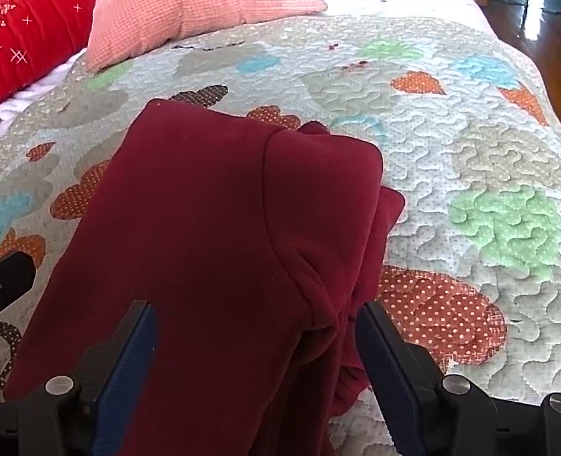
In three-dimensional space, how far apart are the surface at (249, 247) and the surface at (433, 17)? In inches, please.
Just about 23.6 in.

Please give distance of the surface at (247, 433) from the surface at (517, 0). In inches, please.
They're about 130.9 in apart.

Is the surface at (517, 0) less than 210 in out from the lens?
yes

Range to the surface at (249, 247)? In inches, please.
Roughly 7.5 in.

